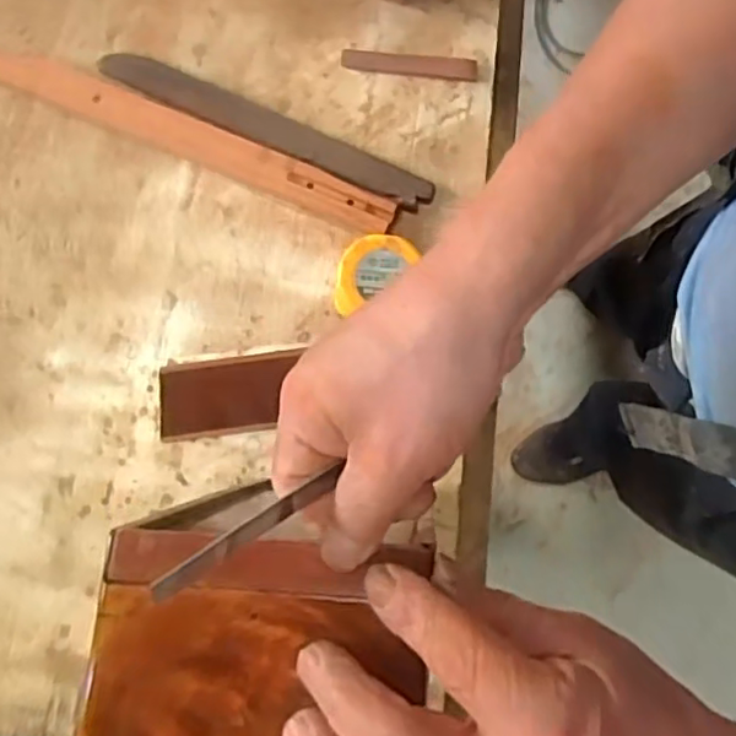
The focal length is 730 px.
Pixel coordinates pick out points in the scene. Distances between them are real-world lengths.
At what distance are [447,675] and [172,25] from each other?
55.5 centimetres

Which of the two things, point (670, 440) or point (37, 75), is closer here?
point (670, 440)

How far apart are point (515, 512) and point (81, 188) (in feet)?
2.974

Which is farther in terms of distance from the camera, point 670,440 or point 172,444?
point 172,444

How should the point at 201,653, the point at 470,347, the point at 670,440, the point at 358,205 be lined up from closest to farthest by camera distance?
the point at 470,347, the point at 201,653, the point at 670,440, the point at 358,205

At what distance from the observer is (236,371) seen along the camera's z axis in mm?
579

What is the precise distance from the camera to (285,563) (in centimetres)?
30.1

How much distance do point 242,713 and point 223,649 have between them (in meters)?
0.022

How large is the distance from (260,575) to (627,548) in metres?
1.104

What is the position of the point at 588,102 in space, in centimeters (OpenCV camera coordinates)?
(8.4, -10.1, 25.6)

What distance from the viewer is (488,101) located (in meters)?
0.574

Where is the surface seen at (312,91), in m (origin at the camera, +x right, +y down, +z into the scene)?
(-0.047, -0.233, 0.588)

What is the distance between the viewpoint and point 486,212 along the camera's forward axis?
0.847 ft

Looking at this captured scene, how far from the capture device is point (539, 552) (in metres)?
1.277

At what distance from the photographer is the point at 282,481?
29.0cm

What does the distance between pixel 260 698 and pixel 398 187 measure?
377mm

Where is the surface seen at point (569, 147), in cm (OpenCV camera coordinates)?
(7.4, -8.1, 25.2)

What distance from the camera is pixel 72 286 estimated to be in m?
0.590

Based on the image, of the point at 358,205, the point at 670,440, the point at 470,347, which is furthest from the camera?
the point at 358,205

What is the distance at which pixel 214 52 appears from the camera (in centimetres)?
60.1

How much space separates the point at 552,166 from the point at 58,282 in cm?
45.6

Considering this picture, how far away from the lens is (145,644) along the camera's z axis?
301 mm

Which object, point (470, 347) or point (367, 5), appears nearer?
point (470, 347)
